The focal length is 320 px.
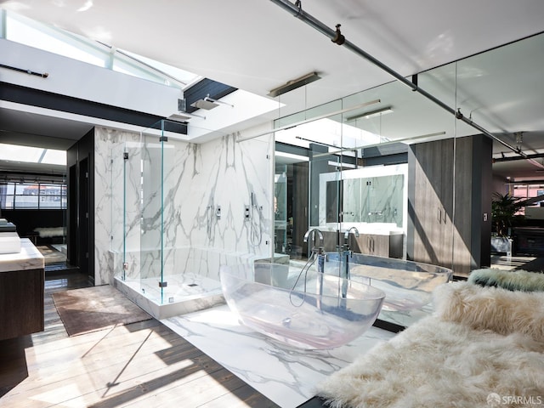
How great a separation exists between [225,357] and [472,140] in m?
2.75

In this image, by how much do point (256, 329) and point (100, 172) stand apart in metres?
3.89

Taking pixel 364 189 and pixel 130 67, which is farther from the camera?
pixel 130 67

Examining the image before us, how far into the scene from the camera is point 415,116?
3119 millimetres

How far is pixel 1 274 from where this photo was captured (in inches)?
89.2

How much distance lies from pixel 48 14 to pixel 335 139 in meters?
2.88

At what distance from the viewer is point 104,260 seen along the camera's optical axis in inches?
207

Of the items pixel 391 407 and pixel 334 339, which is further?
pixel 334 339

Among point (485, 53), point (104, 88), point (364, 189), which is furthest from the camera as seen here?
point (104, 88)

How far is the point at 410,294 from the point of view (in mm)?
3080

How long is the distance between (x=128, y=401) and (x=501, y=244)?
2842 millimetres

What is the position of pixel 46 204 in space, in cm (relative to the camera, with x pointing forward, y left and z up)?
(548, 382, -1)

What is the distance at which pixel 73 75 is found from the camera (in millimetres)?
4594

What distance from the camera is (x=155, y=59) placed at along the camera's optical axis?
2953 millimetres

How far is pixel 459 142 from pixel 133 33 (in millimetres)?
2836

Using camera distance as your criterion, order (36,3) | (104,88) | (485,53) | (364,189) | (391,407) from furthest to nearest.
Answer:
(104,88)
(364,189)
(485,53)
(36,3)
(391,407)

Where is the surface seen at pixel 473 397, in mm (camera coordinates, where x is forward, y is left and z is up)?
(1203, -748, -719)

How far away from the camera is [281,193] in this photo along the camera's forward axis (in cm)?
468

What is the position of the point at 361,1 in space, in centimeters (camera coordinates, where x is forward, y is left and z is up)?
(210, -58, 132)

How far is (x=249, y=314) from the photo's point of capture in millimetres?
3002

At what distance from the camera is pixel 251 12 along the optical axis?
88.7 inches

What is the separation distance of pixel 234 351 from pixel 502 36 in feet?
10.7

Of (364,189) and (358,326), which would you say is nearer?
(358,326)
